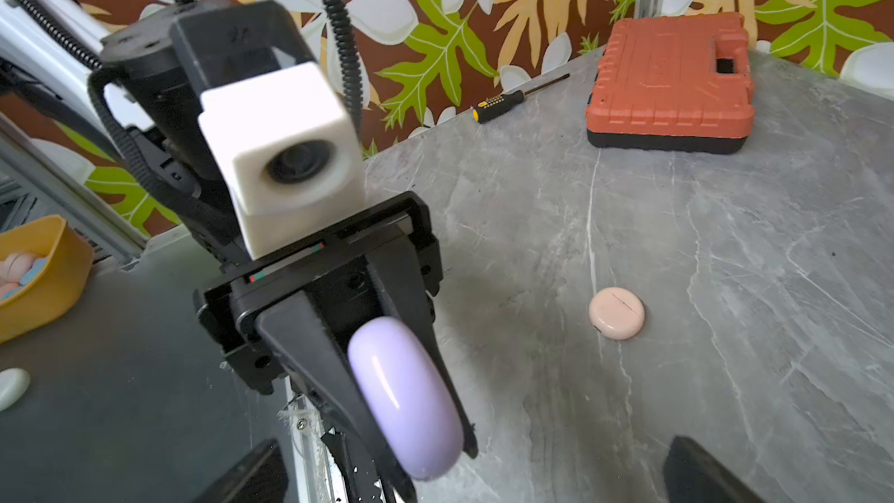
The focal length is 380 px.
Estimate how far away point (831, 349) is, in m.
0.316
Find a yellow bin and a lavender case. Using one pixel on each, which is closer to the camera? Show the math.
Yellow bin: at (20, 284), depth ≈ 53.0 cm
Lavender case: at (404, 395), depth ≈ 11.1 cm
Compare the depths: 11.1 < 53.0
Closer: lavender case
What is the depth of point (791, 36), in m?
0.586
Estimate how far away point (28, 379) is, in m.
0.470
